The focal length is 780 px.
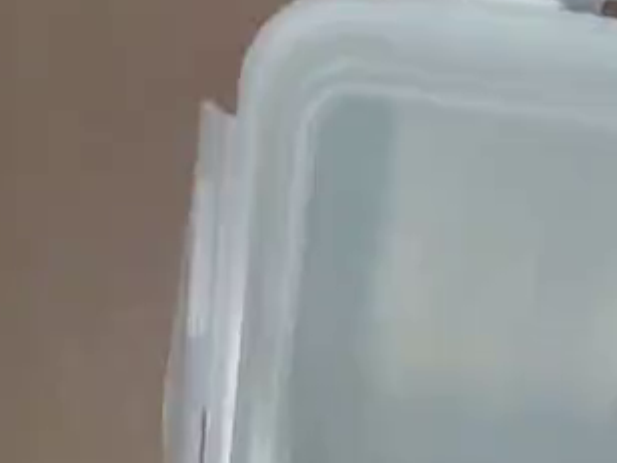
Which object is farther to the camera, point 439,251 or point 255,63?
point 439,251

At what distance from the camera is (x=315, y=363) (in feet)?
0.82

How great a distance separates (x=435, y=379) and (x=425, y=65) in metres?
0.15

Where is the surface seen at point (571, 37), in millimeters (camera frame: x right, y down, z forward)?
(51, -37, 146)

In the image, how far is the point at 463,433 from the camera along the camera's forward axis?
27.1 centimetres

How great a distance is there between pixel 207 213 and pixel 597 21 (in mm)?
114

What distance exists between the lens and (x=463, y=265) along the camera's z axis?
25.0cm

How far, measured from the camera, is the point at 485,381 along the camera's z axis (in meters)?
0.27

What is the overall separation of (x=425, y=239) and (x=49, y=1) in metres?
0.15

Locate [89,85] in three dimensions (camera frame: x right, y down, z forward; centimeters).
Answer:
(-7.6, -5.1, 27.8)

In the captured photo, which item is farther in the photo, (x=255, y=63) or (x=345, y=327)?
(x=345, y=327)

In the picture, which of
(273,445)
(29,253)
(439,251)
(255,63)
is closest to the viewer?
(255,63)

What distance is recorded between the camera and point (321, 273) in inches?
9.55

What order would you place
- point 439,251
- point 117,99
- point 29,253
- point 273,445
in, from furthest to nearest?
point 29,253 > point 117,99 > point 439,251 > point 273,445

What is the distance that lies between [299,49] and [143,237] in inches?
6.54

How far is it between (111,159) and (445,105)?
17.6cm

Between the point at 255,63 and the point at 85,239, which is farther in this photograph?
the point at 85,239

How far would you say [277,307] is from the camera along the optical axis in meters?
0.17

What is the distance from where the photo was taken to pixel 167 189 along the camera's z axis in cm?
28.8

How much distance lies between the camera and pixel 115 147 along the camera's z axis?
0.28 metres

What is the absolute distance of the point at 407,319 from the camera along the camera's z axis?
255 millimetres

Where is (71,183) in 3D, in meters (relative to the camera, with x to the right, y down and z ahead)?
(-0.086, -0.017, 0.290)

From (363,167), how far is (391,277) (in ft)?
0.13
